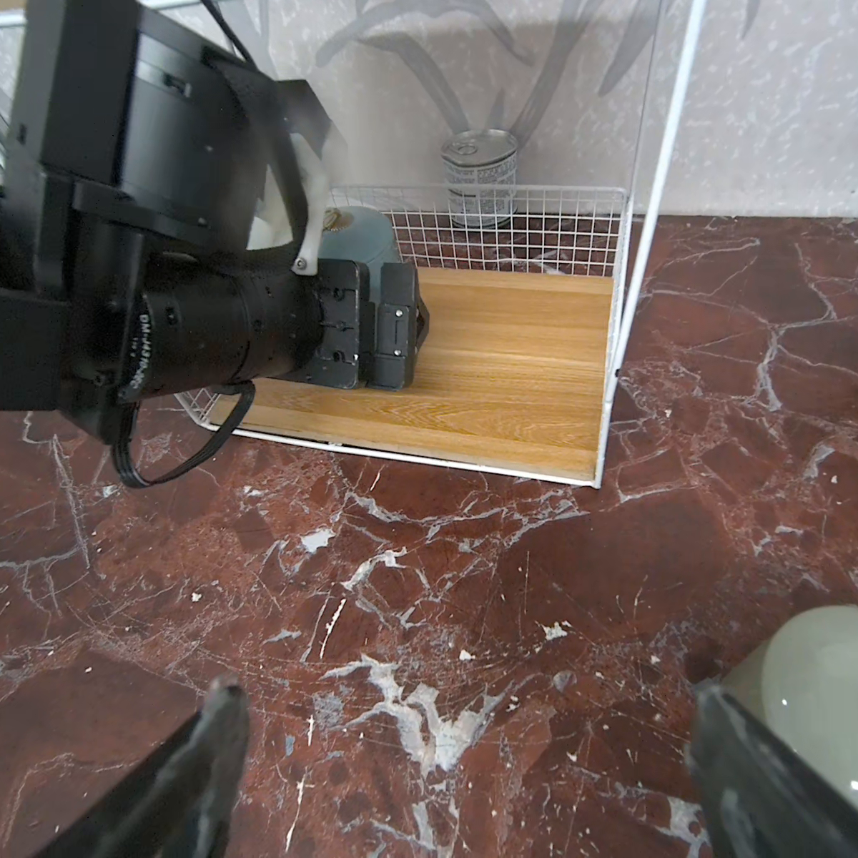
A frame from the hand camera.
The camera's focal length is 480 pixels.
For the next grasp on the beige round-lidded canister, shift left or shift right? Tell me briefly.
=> My answer: right.
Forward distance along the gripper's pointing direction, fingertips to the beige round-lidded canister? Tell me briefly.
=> Estimated 4.6 centimetres.
